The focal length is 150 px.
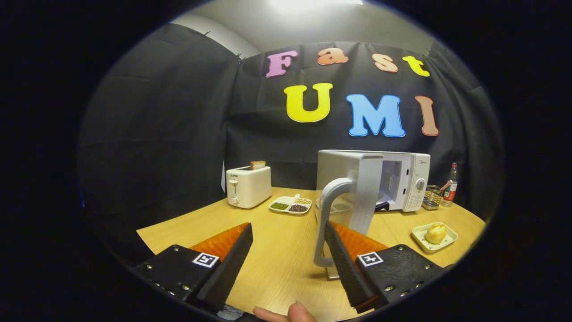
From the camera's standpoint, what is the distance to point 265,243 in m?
0.322

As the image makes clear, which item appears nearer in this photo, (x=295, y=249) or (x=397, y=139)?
(x=295, y=249)

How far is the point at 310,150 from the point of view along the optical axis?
825 millimetres

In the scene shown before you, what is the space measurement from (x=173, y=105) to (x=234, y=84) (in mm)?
582

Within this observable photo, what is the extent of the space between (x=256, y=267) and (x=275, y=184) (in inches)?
27.08

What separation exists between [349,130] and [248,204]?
26.23 inches

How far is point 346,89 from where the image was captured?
0.725 metres

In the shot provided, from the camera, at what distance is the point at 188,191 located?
70.2 centimetres

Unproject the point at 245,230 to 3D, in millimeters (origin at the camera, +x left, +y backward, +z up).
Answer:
(42, -119, -68)

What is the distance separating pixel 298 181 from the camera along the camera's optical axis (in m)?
0.859

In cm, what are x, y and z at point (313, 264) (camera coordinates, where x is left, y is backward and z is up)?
(-4.8, -23.1, -23.0)

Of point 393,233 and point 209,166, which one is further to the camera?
point 209,166

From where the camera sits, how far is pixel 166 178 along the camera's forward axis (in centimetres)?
57.3

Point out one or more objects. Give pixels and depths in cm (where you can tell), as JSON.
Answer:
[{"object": "door handle", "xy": [326, 214]}, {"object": "small square plate", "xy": [422, 239]}, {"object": "divided dish", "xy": [290, 205], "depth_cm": 56.1}]

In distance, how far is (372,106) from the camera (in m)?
0.681

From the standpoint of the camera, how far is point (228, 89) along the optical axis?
0.902m

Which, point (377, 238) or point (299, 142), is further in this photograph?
point (299, 142)

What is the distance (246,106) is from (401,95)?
104.6 centimetres
